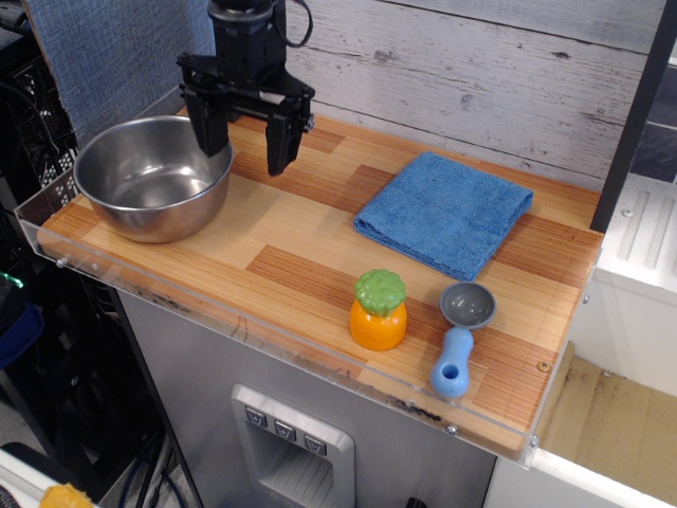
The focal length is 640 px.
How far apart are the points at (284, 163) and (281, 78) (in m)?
0.057
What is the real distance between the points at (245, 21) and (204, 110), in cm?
8.2
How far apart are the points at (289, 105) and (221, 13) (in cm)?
7.0
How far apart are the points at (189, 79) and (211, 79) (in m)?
0.015
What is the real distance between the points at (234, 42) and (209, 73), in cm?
3.4
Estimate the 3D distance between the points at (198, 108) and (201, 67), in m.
0.028
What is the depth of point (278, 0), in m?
0.418
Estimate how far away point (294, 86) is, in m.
0.420
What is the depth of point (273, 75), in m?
0.431
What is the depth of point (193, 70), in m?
0.437
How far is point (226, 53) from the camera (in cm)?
41.3
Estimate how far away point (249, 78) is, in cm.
41.7
